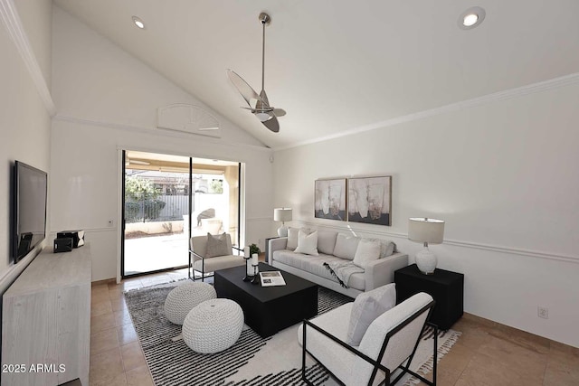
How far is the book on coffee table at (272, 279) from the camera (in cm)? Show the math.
Opposite edges: (259, 279), (283, 278)
True span ≈ 30.3 cm
Span in the image = sqrt((283 - 259)^2 + (279 - 278)^2) = 24 px
Focal length ≈ 250 px
Distance from the camera = focal length * true span / span in the image = 250 * 30.3 / 24 = 315.6 cm
